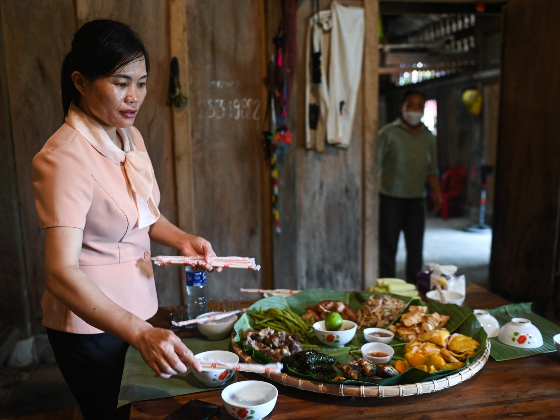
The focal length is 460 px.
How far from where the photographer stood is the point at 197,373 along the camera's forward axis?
147 cm

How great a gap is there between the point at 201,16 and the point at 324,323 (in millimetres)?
2544

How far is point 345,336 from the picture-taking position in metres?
1.74

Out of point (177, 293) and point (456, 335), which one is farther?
point (177, 293)

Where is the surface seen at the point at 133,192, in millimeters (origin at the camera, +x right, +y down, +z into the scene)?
(-505, -59, 1568)

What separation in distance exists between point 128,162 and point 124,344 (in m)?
0.67

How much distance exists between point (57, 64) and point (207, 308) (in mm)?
2178

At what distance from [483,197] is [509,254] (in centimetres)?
443

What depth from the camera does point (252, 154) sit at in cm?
360

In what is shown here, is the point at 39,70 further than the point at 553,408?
Yes

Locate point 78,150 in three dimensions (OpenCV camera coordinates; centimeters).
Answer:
(-62, -18, 140)

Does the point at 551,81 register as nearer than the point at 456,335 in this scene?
No

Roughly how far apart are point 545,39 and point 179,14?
284 centimetres

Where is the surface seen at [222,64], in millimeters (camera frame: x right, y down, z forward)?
(-438, -1097, 3452)

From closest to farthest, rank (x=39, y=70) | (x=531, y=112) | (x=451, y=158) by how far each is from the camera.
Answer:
(x=39, y=70)
(x=531, y=112)
(x=451, y=158)

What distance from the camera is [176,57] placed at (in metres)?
3.33

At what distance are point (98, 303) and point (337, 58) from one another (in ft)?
9.71

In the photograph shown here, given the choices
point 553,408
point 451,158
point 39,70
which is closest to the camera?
point 553,408

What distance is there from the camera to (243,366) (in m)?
1.29

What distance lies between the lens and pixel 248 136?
3573mm

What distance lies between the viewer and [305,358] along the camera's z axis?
1494 millimetres

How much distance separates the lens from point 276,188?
357cm

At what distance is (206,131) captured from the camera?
349 cm
